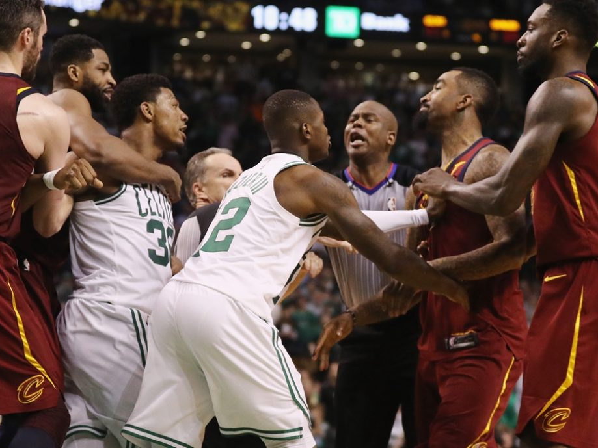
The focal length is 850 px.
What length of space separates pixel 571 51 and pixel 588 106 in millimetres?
399

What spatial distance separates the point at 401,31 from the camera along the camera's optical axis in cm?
1847

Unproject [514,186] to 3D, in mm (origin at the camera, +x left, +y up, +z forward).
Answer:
(-955, 165, 3780)

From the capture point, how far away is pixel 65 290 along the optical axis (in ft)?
39.1

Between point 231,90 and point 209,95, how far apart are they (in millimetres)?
600

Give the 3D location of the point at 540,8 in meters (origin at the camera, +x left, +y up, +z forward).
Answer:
(-1.16, 1.04, 4.11)

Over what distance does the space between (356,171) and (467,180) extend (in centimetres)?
122

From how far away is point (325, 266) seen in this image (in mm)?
13790

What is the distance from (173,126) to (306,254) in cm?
113

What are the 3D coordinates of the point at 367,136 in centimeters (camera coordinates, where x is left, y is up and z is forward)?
(-44, 56, 544)

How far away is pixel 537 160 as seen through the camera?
12.1 feet

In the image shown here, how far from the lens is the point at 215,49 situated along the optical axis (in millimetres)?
23103

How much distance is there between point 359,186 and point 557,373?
2166mm

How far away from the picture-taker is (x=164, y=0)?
1710 cm

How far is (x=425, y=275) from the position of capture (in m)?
3.96

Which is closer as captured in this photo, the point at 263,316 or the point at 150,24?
the point at 263,316

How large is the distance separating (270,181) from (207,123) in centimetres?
1376

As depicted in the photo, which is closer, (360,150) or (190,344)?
(190,344)

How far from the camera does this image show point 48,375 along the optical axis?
149 inches

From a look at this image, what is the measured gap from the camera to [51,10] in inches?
633

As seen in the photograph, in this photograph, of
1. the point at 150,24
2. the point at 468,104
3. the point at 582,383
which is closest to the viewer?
the point at 582,383

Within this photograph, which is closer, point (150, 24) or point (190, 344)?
point (190, 344)

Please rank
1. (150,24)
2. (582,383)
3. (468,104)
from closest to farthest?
(582,383) < (468,104) < (150,24)
